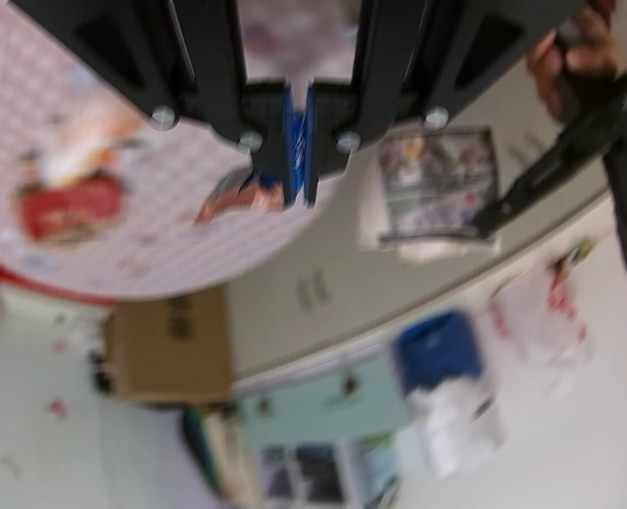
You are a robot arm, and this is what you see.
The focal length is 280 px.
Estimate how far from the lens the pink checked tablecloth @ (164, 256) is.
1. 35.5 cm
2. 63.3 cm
1
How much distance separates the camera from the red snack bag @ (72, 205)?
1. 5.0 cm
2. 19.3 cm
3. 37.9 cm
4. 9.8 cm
2
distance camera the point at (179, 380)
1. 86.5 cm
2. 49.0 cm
1
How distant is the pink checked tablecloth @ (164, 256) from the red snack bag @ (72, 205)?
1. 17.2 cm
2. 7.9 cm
1
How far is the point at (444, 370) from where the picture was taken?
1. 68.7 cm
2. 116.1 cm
1
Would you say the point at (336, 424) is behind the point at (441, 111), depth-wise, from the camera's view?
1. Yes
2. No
1
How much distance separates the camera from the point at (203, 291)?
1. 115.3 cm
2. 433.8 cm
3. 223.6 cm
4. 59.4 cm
1
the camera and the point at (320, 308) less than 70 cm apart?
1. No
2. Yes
1
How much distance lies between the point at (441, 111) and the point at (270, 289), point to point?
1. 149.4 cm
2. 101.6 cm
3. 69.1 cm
2
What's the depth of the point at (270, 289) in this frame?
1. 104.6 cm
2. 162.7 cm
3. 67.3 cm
1
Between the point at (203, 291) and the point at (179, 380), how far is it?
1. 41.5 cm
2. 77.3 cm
1
